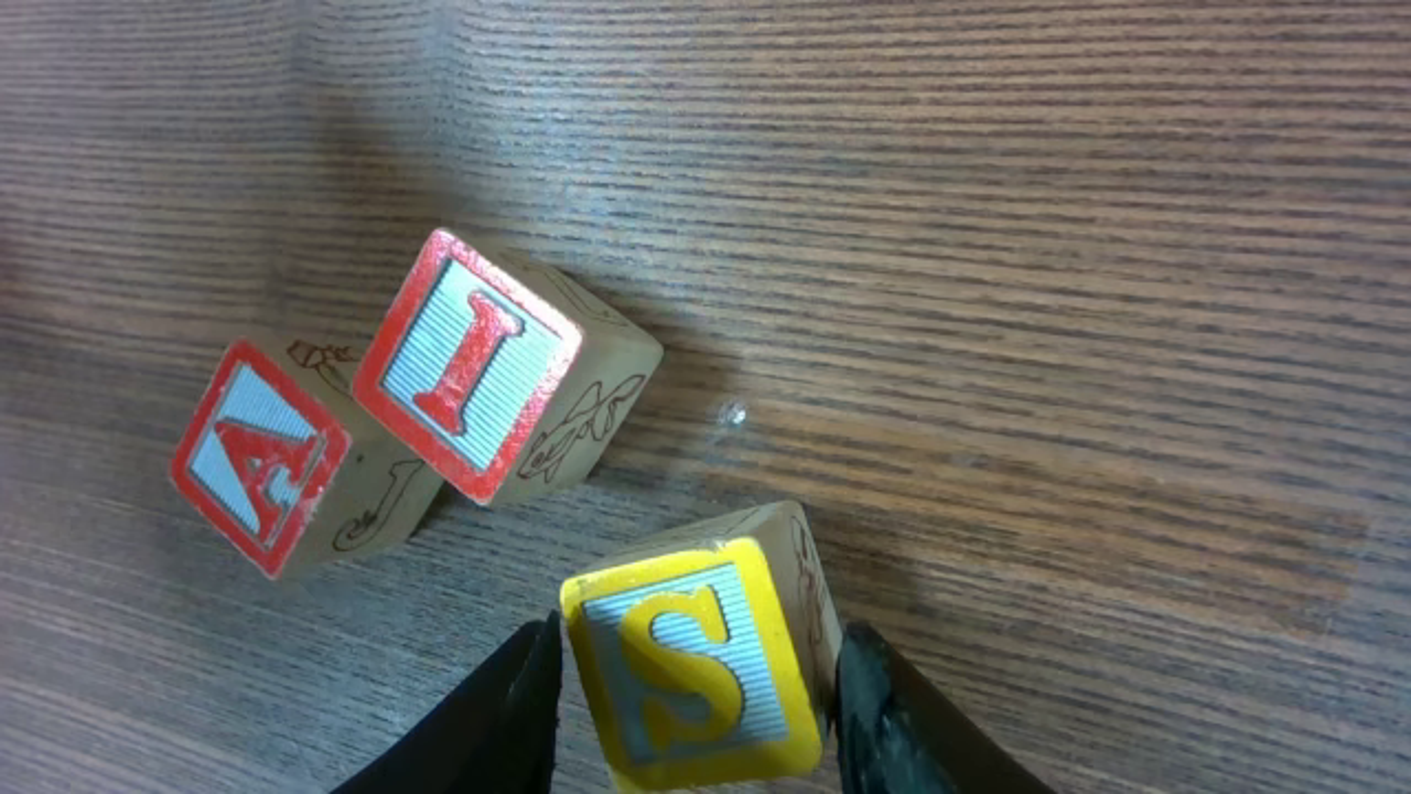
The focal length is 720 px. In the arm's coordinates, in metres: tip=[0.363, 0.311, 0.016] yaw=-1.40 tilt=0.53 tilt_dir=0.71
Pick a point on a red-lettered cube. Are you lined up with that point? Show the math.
Red-lettered cube: pixel (508, 367)
Going straight down, the gripper lands at: (697, 657)
Error right in the picture ≈ -0.026 m
Error up in the picture ≈ 0.039 m
Picture right, in the arm's axes = (cos(yaw), sin(yaw)) = (cos(-1.40), sin(-1.40)) = (0.170, -0.985)
Picture up, in the arm's axes = (-sin(yaw), cos(yaw)) = (0.985, 0.170)
Move = error right * picture right + error up * picture up = -0.026 * (0.170, -0.985) + 0.039 * (0.985, 0.170) = (0.034, 0.032) m
New position = tip + move = (0.363, 0.311) + (0.034, 0.032) = (0.397, 0.343) m
Distance to move = sqrt(0.034^2 + 0.032^2) = 0.047 m
Lined up (within 0.02 m)? 0.047 >= 0.02, so no
